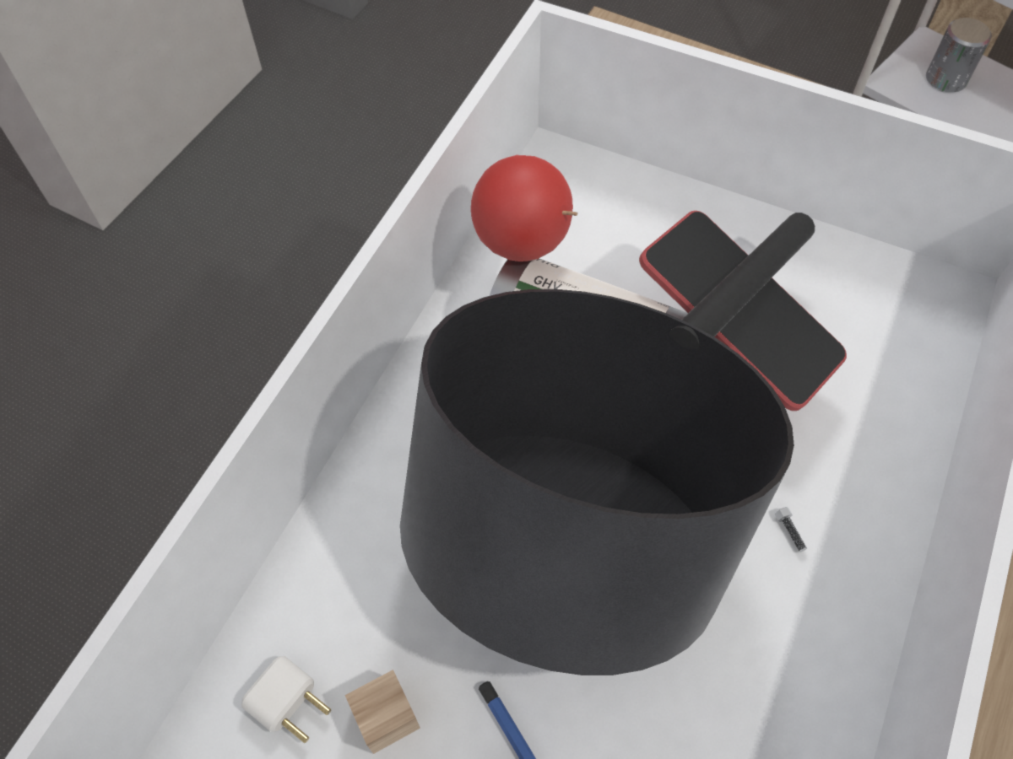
> What is the true 3D distance from the pot seen at (599,441) to the bolt seen at (790,527)?
134 millimetres
> Is it the case that the block seen at (382,712) lies farther from the camera than the pot seen at (599,441)?
no
> If I'm looking through this camera, how far away is the bolt seen at (790,527)?
607 millimetres
> Which one is closer up, the spot at (430,532) or the spot at (972,134)?
the spot at (430,532)
> Which one is closer up, the spot at (412,477) or the spot at (376,587)?
the spot at (412,477)
